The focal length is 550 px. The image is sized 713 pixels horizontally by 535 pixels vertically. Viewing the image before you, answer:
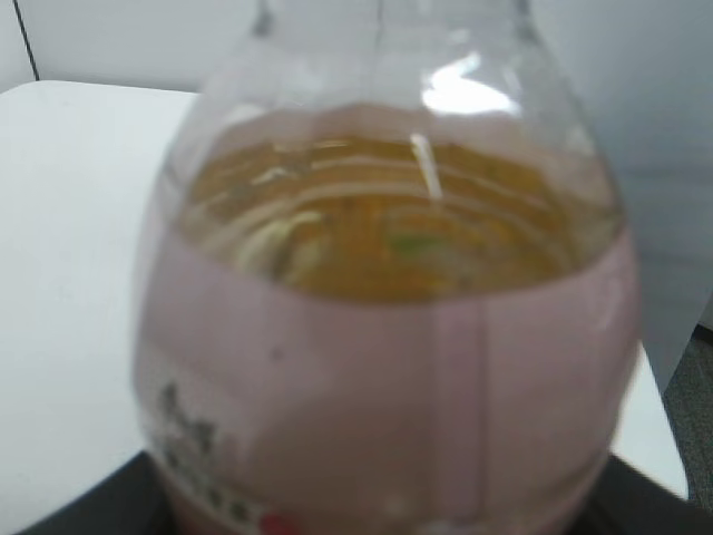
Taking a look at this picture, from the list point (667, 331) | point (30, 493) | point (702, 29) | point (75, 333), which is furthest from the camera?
point (667, 331)

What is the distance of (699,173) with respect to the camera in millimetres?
446

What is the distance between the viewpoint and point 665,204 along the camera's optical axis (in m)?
0.468

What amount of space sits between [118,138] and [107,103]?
85 millimetres

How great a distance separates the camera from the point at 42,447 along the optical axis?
0.698 feet

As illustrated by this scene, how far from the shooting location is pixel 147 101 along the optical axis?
1.671 ft

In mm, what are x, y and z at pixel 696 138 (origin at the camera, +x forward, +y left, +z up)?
(431, -265, 86)

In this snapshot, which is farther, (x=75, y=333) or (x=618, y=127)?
(x=618, y=127)

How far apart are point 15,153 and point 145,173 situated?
0.112m

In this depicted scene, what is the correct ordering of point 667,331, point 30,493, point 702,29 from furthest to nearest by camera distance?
1. point 667,331
2. point 702,29
3. point 30,493

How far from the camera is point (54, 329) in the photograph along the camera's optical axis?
267 millimetres

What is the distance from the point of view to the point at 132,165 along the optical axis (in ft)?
1.335

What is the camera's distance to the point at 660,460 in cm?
21.0

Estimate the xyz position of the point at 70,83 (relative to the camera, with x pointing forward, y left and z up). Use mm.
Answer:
(545, 282, 164)

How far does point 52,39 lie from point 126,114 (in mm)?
139

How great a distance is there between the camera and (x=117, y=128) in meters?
0.458

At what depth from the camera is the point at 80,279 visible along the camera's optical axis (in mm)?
299

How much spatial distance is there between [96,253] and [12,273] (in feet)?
0.139

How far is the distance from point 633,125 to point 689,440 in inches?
24.60

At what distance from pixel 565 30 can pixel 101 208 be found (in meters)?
0.355

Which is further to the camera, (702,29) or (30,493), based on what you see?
(702,29)

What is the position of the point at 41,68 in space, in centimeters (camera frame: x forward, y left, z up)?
(56.2, 32.0, 18.4)

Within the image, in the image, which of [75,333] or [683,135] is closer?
[75,333]
